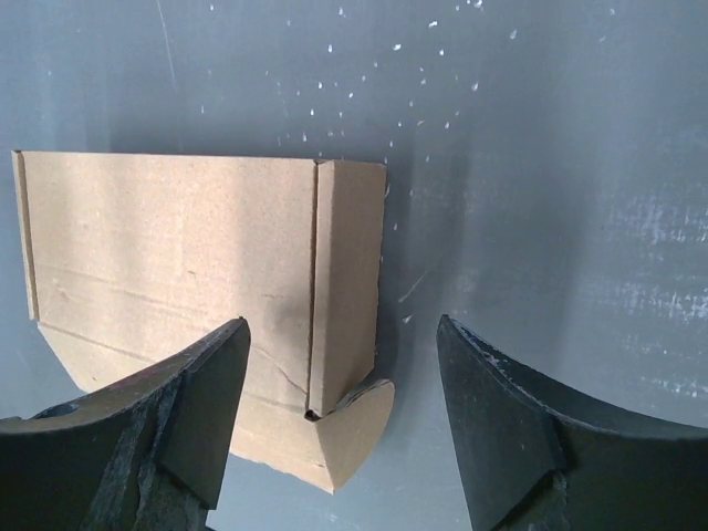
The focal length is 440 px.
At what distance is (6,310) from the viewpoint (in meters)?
0.34

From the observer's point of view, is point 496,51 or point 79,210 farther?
point 79,210

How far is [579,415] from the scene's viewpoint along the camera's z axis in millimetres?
74

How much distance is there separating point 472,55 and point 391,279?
0.305 ft

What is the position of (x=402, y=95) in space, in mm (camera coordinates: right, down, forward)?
(19, -70, 174)

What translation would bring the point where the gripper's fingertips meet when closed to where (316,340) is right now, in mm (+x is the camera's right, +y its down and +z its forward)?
(-9, 4, 2)

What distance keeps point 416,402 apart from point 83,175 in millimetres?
181

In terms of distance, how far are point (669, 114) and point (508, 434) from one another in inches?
4.72

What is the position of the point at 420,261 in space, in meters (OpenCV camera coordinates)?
(0.028, -0.003, 0.182)

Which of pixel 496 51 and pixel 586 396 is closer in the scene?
pixel 586 396

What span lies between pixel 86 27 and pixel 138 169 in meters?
0.14

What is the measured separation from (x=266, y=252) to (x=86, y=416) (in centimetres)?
9.0

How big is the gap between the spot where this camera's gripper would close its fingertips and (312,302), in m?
0.01

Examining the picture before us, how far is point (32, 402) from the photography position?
0.34 meters

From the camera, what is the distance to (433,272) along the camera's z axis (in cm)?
18.0

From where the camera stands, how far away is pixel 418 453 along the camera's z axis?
19.6 centimetres

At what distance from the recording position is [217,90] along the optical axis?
21.5cm

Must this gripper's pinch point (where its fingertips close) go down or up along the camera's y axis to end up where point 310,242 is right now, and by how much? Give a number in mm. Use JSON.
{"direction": "up", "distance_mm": 29}

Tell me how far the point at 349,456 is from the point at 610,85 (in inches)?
6.48

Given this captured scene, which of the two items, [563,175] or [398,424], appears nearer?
[563,175]

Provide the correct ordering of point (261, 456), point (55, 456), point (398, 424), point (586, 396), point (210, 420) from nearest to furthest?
point (55, 456) < point (586, 396) < point (210, 420) < point (261, 456) < point (398, 424)

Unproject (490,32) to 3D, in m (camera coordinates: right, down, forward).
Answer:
(0.050, -0.086, 0.156)

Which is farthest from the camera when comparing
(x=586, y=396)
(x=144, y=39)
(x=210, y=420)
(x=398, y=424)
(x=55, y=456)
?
(x=144, y=39)

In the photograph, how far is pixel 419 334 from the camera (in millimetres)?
187

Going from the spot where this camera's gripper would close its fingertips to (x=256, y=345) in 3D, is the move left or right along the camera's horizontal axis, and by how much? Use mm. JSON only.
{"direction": "left", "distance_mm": 33}

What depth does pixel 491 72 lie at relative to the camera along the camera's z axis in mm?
158

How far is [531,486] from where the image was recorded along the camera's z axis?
0.245 ft
